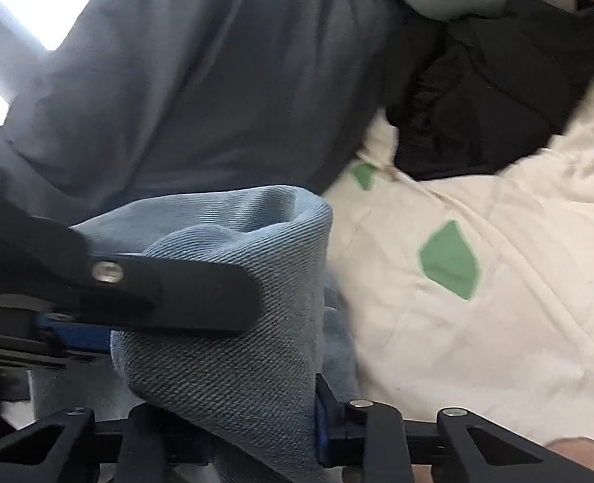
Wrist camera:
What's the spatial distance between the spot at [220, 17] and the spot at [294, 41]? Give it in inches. 3.7 inches.
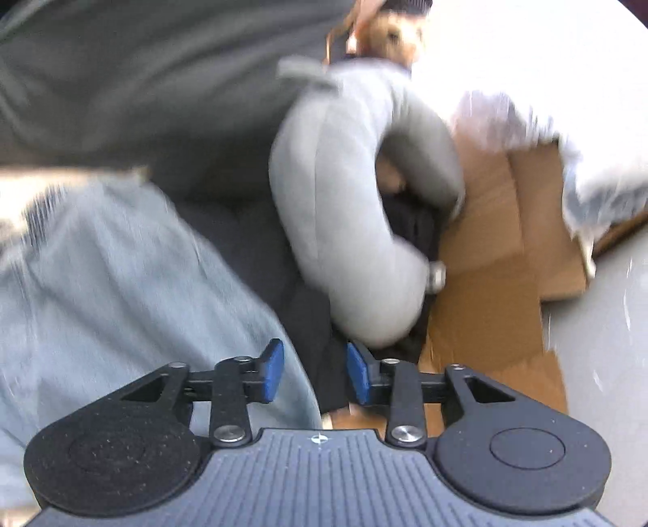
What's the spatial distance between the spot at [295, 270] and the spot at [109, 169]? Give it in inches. 10.6 inches.
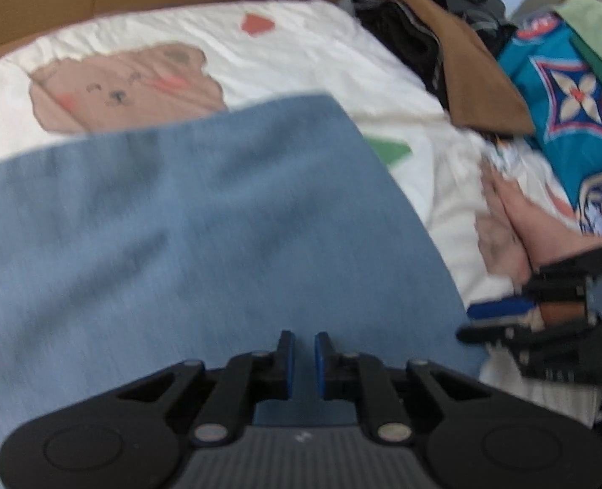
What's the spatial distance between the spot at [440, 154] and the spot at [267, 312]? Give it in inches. 10.2 inches.
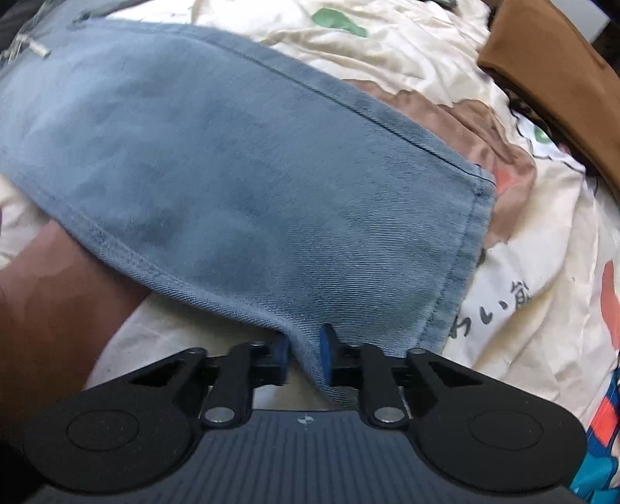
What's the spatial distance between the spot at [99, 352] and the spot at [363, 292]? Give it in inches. 6.4 inches.
